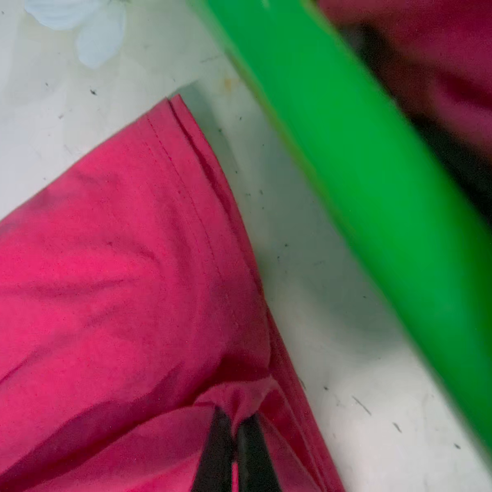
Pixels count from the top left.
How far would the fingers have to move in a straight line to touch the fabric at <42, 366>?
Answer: 0.103 m
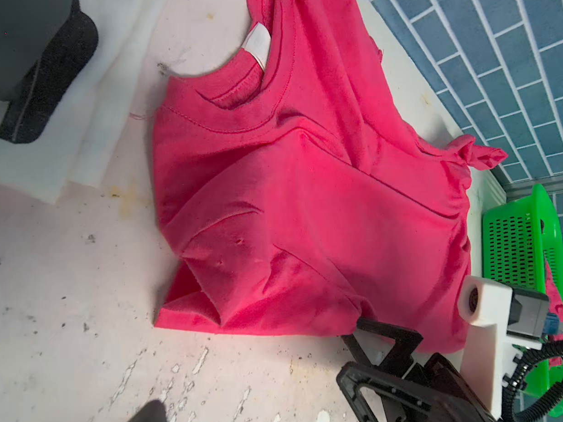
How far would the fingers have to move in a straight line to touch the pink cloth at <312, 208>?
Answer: 0.200 m
